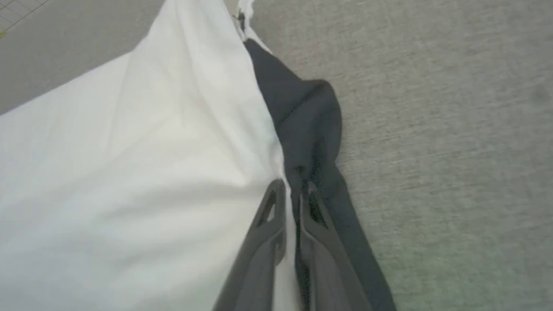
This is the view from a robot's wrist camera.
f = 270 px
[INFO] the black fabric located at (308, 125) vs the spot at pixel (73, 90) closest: The black fabric located at (308, 125)
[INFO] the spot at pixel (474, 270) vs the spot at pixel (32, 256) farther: The spot at pixel (32, 256)
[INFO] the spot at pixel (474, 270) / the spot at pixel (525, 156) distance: 43mm
